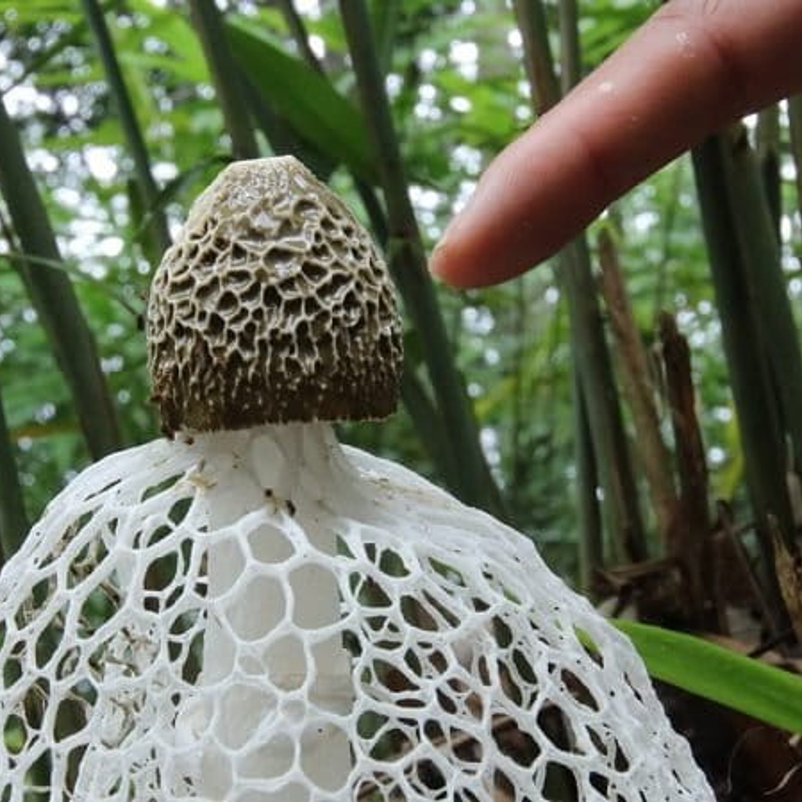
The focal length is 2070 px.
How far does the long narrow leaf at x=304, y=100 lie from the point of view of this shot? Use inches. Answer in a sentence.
The z-distance from the camera to the long narrow leaf at x=304, y=100 is 25.5 inches.

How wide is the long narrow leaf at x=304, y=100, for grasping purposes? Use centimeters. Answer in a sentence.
The width across the long narrow leaf at x=304, y=100 works out to 1.9 centimeters.

